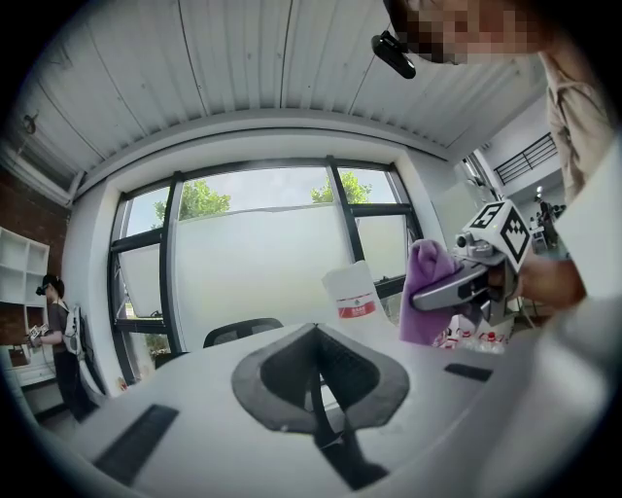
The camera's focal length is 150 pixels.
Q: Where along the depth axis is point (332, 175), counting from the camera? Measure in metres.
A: 1.433 m
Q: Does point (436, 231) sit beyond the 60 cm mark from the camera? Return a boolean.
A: True
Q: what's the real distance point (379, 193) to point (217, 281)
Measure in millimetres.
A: 1978 mm
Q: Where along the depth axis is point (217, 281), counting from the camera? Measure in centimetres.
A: 110.9 cm
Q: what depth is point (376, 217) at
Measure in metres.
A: 1.523 m
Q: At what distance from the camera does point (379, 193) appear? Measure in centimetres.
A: 165.3 cm
